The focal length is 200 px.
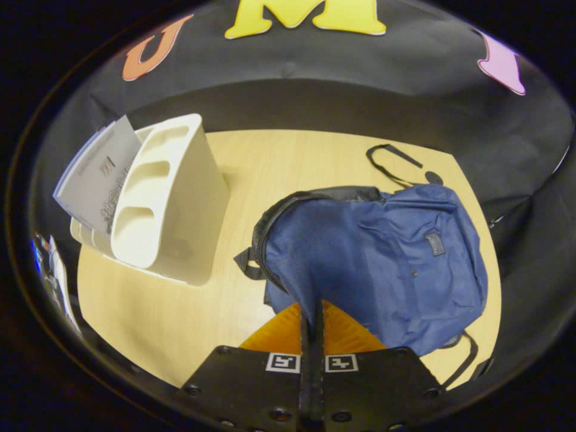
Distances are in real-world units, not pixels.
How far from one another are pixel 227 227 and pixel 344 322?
28.3 cm

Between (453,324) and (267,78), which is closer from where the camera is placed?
(453,324)

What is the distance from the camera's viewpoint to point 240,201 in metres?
0.368

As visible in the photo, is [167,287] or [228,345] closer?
[228,345]

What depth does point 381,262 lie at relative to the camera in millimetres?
244

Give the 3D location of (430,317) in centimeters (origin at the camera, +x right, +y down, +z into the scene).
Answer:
(20.6, 17.4, 19.2)

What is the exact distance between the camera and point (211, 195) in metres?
0.291

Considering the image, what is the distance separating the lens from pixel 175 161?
0.637ft

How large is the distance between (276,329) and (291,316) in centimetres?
1.9

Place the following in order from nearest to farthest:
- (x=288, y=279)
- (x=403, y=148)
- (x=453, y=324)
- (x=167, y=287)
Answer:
(x=288, y=279) → (x=453, y=324) → (x=167, y=287) → (x=403, y=148)

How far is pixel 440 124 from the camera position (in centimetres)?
33.0

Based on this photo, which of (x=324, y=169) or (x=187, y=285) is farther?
(x=324, y=169)

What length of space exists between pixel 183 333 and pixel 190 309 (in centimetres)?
5.8

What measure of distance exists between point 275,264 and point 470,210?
0.491 metres

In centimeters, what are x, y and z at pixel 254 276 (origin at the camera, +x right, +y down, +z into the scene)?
(-5.4, 10.5, 28.1)

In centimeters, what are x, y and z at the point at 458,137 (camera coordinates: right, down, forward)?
(46.3, -26.3, 33.6)

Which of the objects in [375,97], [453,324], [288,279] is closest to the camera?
[288,279]

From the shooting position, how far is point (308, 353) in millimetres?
68

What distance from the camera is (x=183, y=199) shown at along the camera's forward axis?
212 millimetres

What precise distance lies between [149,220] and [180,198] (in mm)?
231

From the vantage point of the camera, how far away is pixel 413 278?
0.770 ft

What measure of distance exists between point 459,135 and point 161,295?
32.51 inches

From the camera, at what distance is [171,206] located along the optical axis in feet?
0.612
